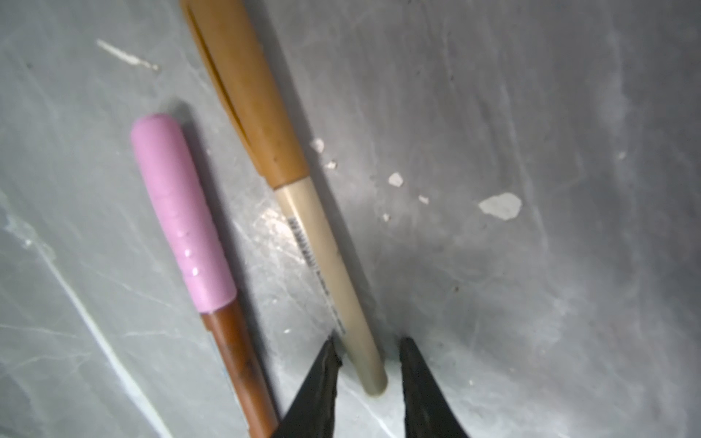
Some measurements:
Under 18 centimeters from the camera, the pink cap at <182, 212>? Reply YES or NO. YES
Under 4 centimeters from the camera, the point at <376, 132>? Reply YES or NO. NO
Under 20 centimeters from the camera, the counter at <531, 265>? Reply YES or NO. YES
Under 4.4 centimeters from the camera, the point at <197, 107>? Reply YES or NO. NO
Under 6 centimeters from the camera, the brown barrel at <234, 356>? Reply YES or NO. NO
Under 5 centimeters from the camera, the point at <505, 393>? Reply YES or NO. NO
